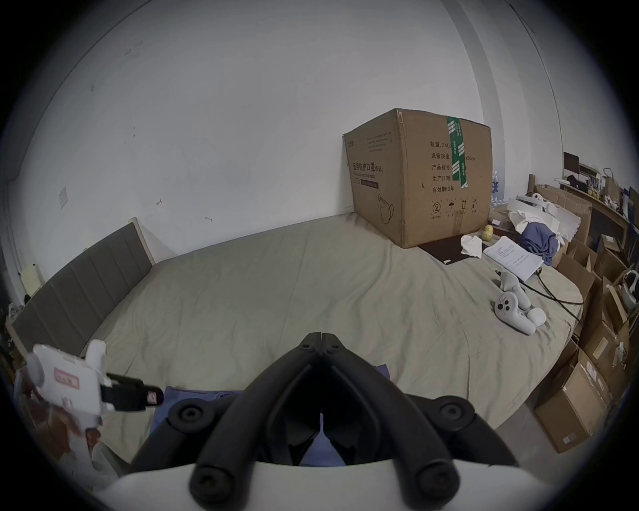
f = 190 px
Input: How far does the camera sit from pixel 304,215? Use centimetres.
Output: Somewhere near 116.8 cm.
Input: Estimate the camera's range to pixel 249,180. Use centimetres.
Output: 101.2 cm from the camera.
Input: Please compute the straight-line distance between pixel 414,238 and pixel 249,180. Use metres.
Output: Straight line: 0.927 m.
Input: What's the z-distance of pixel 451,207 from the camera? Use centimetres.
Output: Roughly 60.8 cm.
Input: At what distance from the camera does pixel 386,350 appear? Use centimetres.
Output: Roughly 31.9 cm.
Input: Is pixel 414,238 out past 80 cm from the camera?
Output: No.
